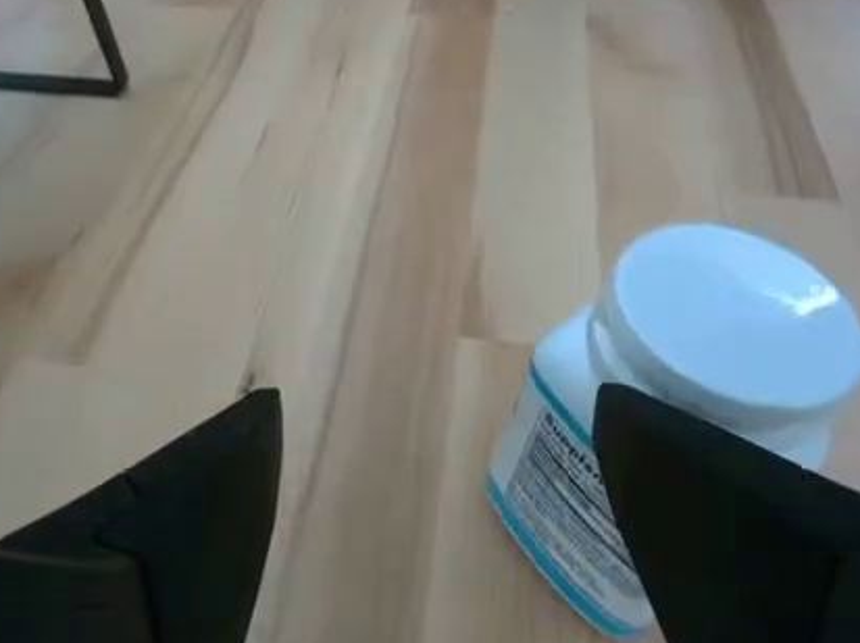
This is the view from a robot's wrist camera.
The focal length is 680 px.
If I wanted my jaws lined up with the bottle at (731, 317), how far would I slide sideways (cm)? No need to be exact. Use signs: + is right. 4
